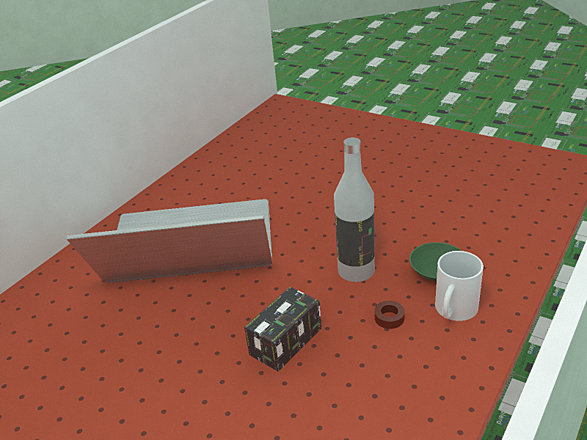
Tell me if the box at (x=283, y=328) would slide into a 6 centimetres opening without touching the sides. Write 1 for yes and 0 for no.
0
Estimate the distance from the camera to the box at (x=283, y=328). (Unit: centimeters)
112 centimetres
How broad is the mug at (x=458, y=290)? (Unit: centimeters)
8 centimetres
Does the bottle at (x=354, y=218) measure less than 4 centimetres from side to side? Write 1 for yes and 0 for no.
0
how long is the box at (x=283, y=328) actually, not in the image
(Unit: centimeters)
15 centimetres
